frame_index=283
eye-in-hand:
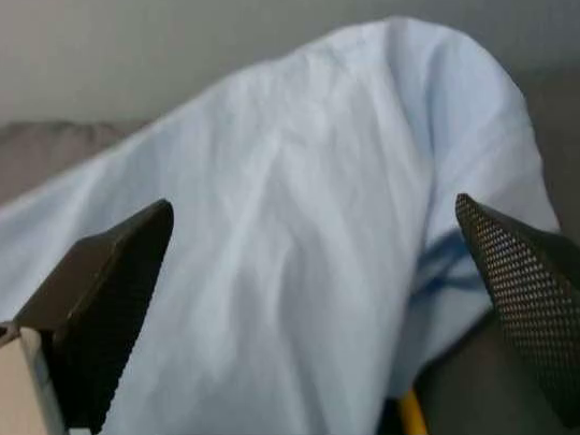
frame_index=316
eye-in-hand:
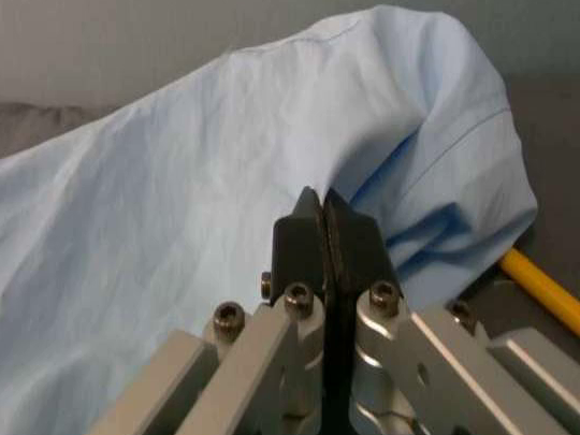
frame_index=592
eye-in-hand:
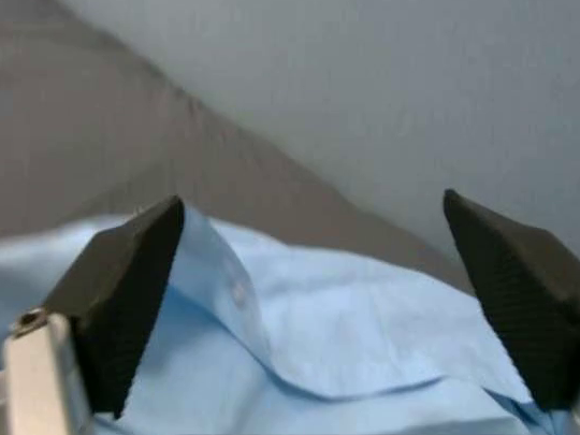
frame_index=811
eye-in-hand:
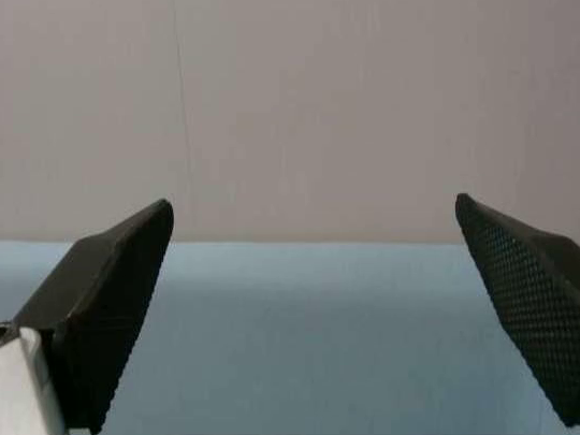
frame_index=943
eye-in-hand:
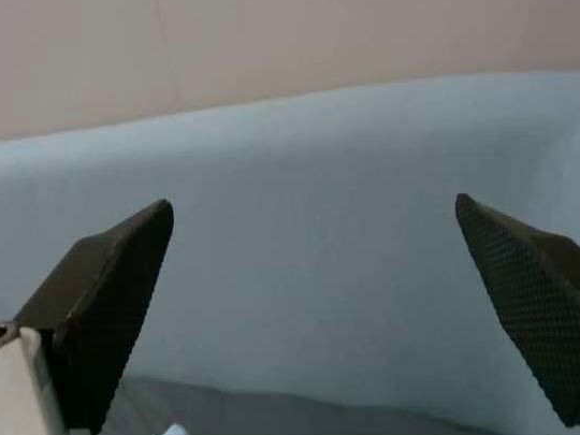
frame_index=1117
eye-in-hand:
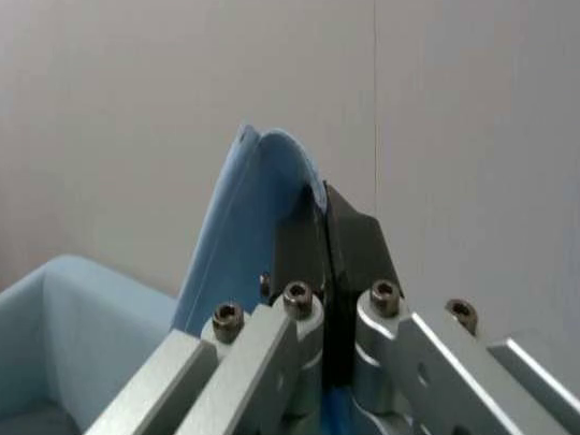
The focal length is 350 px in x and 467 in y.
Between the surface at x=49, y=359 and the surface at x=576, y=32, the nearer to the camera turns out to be the surface at x=576, y=32.
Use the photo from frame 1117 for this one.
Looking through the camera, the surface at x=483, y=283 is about 46.6 centimetres away.
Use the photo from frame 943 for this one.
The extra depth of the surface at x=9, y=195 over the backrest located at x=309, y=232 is 17.6 centimetres.
